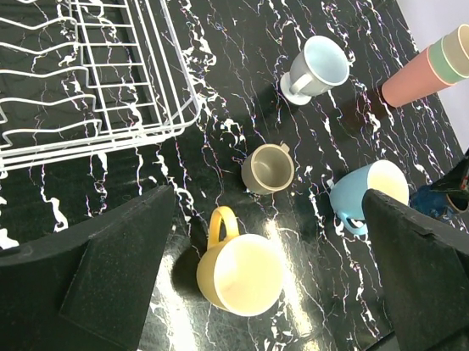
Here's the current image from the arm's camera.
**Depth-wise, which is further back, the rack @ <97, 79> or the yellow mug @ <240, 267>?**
the rack

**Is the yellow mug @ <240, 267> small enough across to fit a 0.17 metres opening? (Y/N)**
Y

